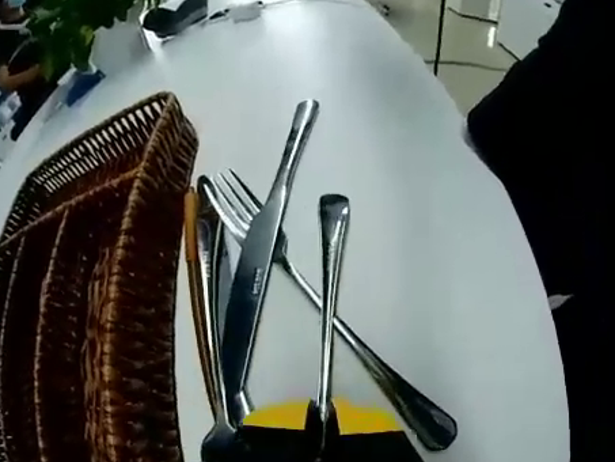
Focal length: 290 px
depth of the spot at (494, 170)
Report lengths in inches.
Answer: 6.9 in.
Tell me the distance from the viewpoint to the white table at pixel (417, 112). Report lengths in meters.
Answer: 0.215 m.
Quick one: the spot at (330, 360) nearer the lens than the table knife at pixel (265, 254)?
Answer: Yes.
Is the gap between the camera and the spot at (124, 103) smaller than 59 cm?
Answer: Yes.
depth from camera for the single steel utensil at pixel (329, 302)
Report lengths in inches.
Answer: 5.7 in.
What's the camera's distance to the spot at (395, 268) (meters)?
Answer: 0.151 m.
